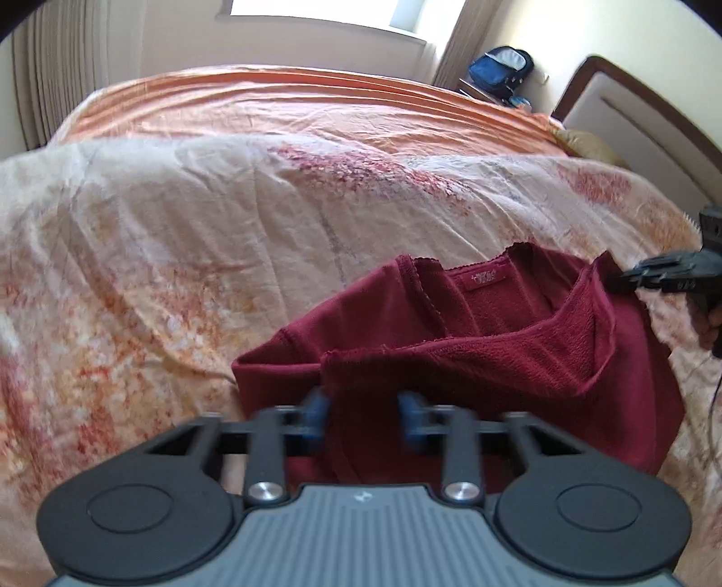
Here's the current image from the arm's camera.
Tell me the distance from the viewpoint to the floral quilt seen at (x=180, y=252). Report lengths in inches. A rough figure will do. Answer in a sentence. Relative to the camera, the floral quilt seen at (x=180, y=252) sits at a depth of 7 in.
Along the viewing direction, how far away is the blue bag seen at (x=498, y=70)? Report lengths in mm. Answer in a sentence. The camera is separated from the blue bag seen at (x=498, y=70) by 1607 mm.
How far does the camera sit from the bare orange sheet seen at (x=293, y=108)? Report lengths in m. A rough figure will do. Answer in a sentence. From where the picture was taken, the bare orange sheet seen at (x=293, y=108) is about 0.67 m away.
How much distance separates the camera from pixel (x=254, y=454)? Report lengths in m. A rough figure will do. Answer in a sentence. Measured from the camera, pixel (x=254, y=454) is 0.07 m away.
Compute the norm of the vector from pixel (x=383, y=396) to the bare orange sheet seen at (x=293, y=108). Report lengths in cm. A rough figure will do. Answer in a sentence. distance from pixel (x=383, y=396) to the bare orange sheet seen at (x=293, y=108) is roughly 75 cm
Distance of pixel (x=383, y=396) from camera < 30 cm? yes
